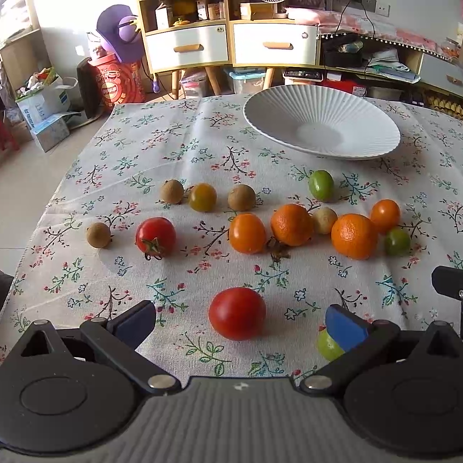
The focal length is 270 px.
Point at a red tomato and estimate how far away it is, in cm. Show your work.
Location: (237, 311)
Endpoints: (208, 313), (265, 313)
Span in pixels = 265 − 208 = 57 px
Physical span ≈ 3.9 cm
Distance from the camera = focal length × physical span / span in pixels = 270 × 3.9 / 57 = 18.5 cm
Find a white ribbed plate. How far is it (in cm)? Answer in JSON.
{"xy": [315, 119], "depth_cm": 34.7}
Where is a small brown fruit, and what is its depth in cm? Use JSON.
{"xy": [99, 238], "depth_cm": 23.2}
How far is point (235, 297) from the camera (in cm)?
17.4
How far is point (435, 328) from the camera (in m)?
0.075
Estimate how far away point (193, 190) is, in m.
0.250
